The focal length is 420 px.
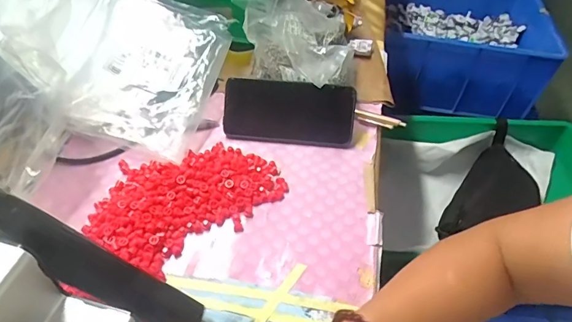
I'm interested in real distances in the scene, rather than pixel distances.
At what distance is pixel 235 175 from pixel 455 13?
147.0cm

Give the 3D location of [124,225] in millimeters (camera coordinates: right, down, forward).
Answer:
(-168, 67, 437)

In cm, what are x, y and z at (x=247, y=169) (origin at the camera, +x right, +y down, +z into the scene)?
(-4.6, 1.1, 50.1)

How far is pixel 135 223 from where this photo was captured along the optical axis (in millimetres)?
438

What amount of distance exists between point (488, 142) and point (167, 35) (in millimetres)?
784

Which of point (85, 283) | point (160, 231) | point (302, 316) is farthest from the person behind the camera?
point (160, 231)

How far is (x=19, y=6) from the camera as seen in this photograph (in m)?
0.468

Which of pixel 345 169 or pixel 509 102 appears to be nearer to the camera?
pixel 345 169

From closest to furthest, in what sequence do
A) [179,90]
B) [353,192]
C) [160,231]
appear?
[160,231], [353,192], [179,90]

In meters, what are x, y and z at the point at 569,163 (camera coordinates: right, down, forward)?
(0.691, 0.007, 1.024)

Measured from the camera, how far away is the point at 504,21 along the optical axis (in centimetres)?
149.4

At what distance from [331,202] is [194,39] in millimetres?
319

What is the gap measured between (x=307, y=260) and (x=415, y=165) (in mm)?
590

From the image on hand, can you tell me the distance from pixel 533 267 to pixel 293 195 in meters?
0.252

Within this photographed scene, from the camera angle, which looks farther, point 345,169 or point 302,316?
point 345,169

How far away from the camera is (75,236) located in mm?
334

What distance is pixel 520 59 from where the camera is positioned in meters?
1.138

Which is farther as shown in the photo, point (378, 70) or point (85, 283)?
point (378, 70)

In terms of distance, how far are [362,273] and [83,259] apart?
0.841 feet

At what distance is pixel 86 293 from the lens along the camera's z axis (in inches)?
12.90

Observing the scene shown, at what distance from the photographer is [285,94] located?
542 millimetres

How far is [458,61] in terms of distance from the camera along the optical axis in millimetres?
1157

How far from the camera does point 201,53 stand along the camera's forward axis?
1.998 feet
